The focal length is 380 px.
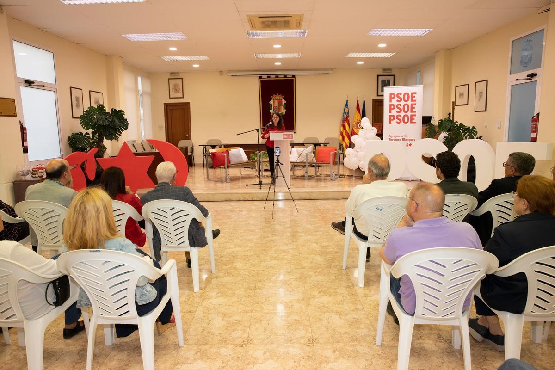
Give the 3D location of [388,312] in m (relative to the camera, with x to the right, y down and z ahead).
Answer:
(0.83, 0.95, 2.82)

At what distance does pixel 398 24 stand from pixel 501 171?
3187 mm

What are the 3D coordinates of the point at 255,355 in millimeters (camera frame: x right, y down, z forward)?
(-139, 1054, 2338)

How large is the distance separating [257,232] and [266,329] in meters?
2.42

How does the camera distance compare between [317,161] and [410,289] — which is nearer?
[410,289]

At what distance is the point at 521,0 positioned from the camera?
5.50 meters

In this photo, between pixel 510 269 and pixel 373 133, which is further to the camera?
pixel 373 133

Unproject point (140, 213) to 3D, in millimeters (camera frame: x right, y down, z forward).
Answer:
(-1204, 254, 3318)

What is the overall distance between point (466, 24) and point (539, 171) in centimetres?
291

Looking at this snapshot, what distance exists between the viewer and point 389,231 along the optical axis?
3229mm

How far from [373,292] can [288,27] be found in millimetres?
5151

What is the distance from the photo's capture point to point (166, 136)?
42.4 feet

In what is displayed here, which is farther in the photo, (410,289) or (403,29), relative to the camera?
(403,29)

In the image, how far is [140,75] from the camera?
11.7 metres

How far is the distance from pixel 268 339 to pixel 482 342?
1.39 metres

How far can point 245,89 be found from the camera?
1259 centimetres

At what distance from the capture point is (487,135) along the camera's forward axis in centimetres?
778

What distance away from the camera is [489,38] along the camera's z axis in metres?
7.55

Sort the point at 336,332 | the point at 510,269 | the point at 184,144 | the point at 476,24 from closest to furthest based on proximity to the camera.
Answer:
the point at 510,269 → the point at 336,332 → the point at 476,24 → the point at 184,144

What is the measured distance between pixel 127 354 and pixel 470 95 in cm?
857

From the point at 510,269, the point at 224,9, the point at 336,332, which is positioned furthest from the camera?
the point at 224,9

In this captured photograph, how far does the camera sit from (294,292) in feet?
10.6

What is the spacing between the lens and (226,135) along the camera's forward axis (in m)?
12.9
